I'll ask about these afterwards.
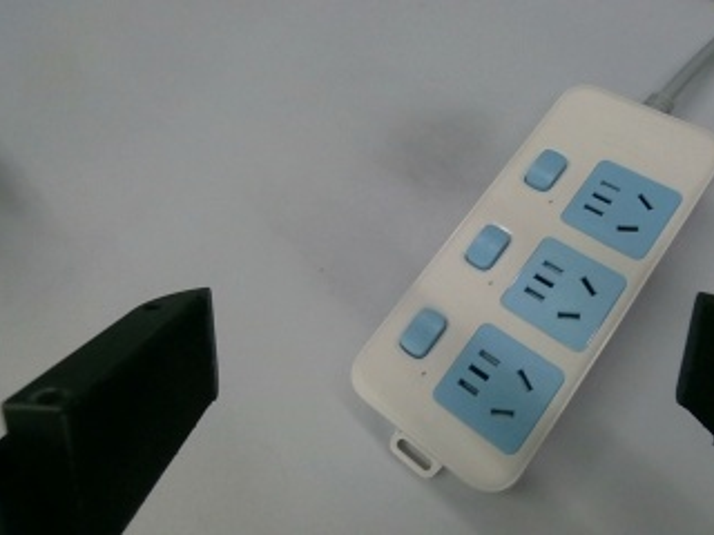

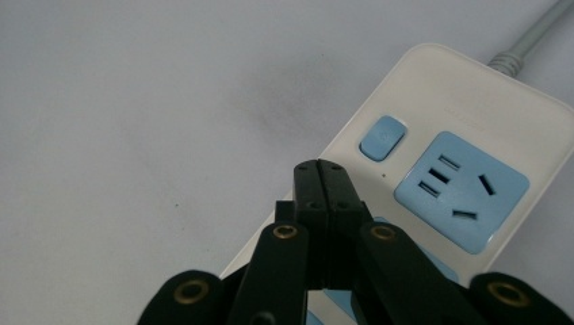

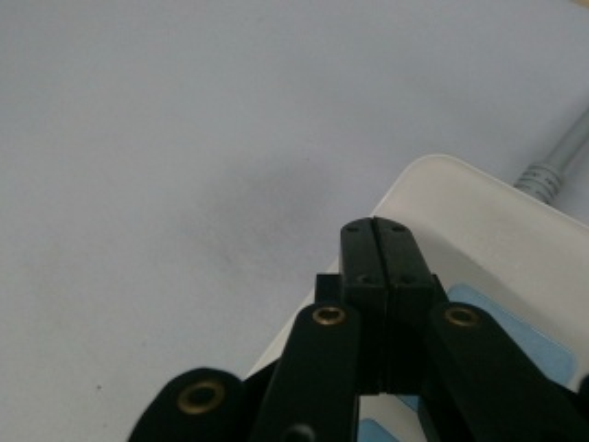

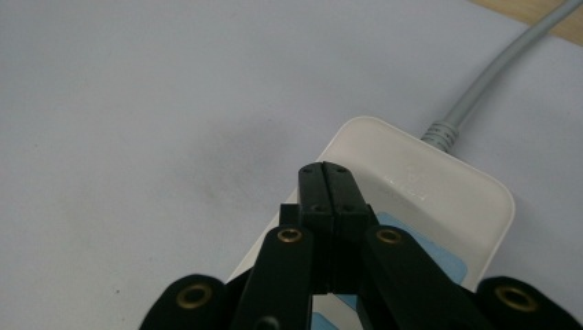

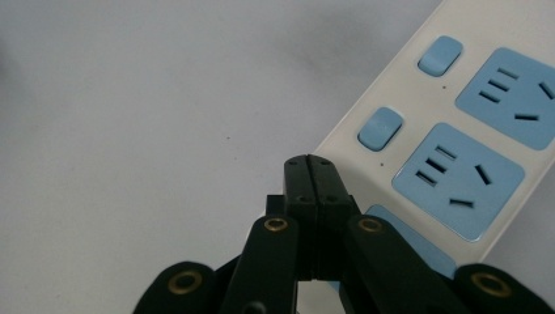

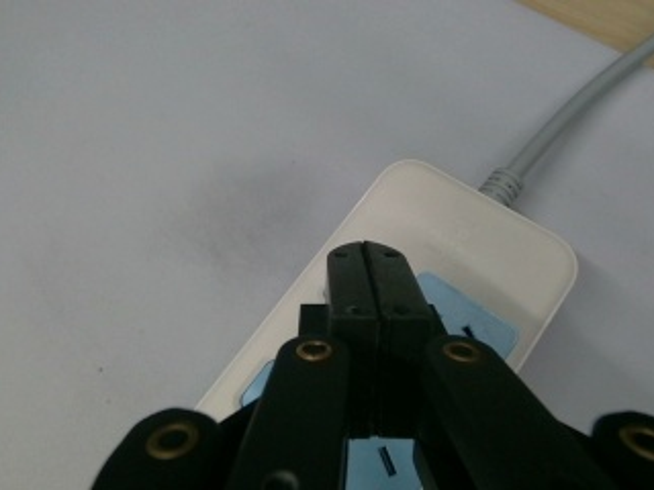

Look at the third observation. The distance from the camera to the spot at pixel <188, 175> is 179 millimetres.
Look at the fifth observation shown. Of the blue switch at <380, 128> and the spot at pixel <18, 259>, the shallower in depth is the blue switch at <380, 128>.
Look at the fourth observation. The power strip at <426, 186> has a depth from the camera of 110 millimetres.
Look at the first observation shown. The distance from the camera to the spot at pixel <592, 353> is 160 millimetres.
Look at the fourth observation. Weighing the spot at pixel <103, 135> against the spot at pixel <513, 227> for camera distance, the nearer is the spot at pixel <513, 227>.
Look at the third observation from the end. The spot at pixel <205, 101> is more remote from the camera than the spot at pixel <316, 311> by 80 millimetres.
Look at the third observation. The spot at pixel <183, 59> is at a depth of 209 millimetres.
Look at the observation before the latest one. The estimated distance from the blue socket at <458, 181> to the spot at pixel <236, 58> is 138 millimetres.
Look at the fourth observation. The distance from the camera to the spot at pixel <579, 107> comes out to 137 millimetres.
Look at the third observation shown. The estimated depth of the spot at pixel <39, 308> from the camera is 173 millimetres.
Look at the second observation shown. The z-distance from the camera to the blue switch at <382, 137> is 116 millimetres.
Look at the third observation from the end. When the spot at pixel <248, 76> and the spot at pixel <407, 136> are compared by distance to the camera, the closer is the spot at pixel <407, 136>.
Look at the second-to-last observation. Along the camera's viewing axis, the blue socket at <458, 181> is 103 millimetres out.
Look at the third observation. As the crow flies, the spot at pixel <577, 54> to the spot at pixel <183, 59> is 180 millimetres.
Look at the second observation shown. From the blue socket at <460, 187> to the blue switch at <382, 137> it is 33 millimetres.
